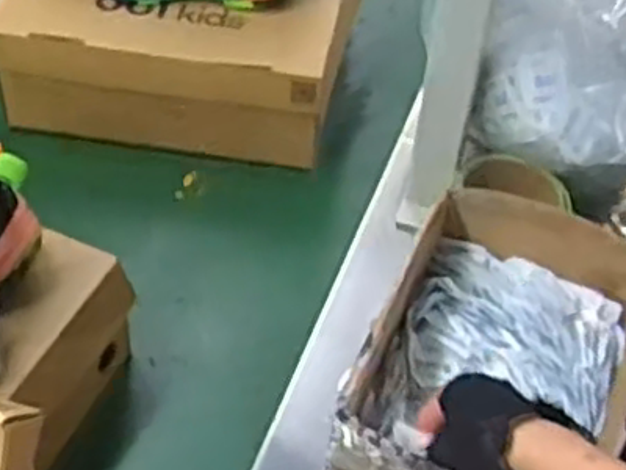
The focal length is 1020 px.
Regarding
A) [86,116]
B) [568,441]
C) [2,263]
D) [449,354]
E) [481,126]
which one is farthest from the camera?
[86,116]

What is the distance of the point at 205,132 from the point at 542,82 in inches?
12.01

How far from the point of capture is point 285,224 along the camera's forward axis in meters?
0.901

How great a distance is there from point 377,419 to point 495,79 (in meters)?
0.284

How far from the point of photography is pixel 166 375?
0.788 meters

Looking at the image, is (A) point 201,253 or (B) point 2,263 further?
(A) point 201,253

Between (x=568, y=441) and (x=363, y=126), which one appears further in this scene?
(x=363, y=126)

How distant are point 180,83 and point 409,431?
0.380 m

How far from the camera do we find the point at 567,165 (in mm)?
797

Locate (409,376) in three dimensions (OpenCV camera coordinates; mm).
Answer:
(68, 101, 731)

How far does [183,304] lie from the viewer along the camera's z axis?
0.842m

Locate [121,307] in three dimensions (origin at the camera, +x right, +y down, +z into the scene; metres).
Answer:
(-0.135, 0.051, 0.718)

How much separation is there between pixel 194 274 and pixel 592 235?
0.327 m

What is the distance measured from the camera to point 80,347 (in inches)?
26.94

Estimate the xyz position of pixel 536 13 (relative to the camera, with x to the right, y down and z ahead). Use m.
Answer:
(0.172, -0.171, 0.790)

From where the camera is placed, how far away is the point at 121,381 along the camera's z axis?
78.9 centimetres

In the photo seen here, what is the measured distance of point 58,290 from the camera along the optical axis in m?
0.685

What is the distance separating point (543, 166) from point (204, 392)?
0.323 m

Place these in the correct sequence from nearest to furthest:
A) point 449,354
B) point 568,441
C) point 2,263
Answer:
point 568,441 → point 2,263 → point 449,354

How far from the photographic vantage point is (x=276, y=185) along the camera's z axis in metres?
0.943

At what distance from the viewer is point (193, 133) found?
3.024 ft

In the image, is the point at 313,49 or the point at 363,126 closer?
the point at 313,49

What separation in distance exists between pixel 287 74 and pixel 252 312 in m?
0.205
